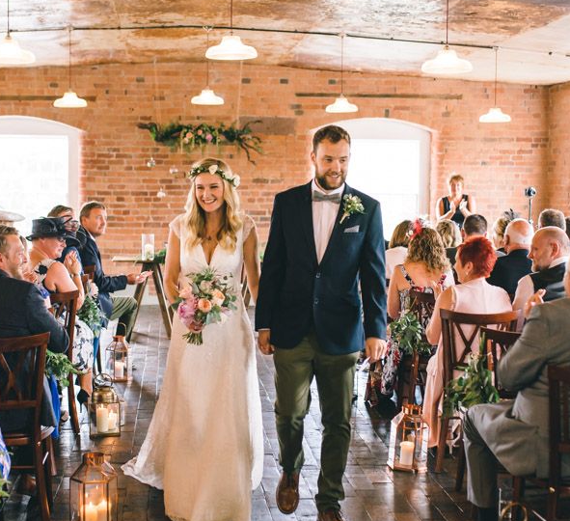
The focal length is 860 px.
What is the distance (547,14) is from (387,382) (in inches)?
154

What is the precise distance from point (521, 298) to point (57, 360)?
2561 millimetres

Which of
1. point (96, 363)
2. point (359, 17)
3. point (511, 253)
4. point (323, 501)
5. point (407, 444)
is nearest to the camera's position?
point (323, 501)

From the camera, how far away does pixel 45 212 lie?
1222cm

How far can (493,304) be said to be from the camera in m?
4.72

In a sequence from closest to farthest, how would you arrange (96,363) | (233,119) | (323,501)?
(323,501) → (96,363) → (233,119)

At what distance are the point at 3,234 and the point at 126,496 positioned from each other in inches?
57.4

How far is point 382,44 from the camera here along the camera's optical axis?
32.9 ft

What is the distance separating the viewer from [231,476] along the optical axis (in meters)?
3.89

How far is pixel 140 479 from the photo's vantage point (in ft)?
14.4

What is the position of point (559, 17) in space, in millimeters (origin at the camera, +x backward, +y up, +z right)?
(-7729, 2212, 2506)

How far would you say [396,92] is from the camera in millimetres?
12164

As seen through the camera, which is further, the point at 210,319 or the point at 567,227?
the point at 567,227

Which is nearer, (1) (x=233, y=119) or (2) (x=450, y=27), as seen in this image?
(2) (x=450, y=27)

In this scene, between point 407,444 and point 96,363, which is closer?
point 407,444

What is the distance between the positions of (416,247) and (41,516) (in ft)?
8.98

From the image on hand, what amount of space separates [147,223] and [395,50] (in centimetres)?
419

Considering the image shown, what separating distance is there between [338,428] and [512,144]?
952cm

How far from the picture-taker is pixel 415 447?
4.76 m

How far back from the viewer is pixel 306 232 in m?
3.73

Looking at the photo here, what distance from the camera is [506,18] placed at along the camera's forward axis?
7.92 metres

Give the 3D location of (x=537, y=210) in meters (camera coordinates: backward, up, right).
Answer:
(-12.65, 0.74, 3.75)

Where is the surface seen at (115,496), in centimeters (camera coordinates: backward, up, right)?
(-390, -106, -76)
